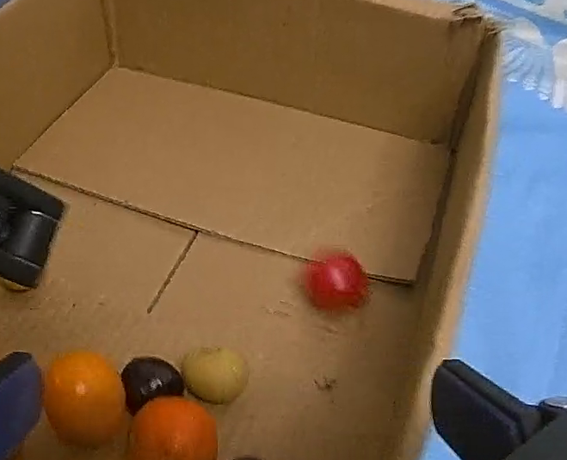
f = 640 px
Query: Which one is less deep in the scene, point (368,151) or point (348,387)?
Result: Point (348,387)
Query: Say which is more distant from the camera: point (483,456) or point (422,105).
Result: Point (422,105)
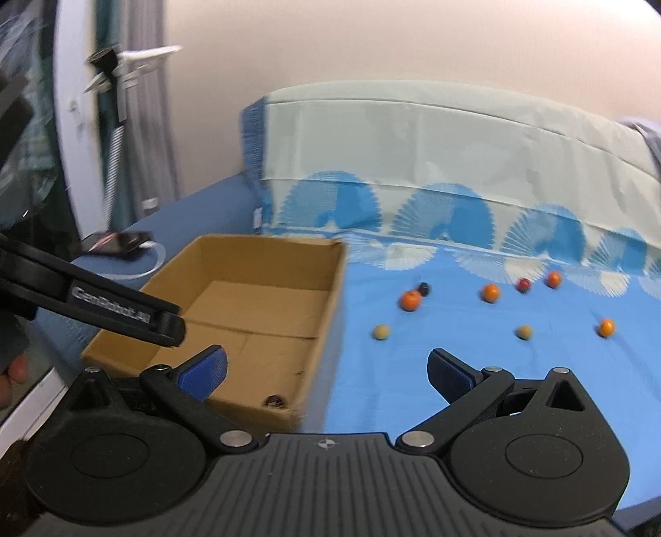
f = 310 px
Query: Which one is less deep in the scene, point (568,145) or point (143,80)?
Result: Point (568,145)
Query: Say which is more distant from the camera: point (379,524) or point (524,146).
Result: Point (524,146)
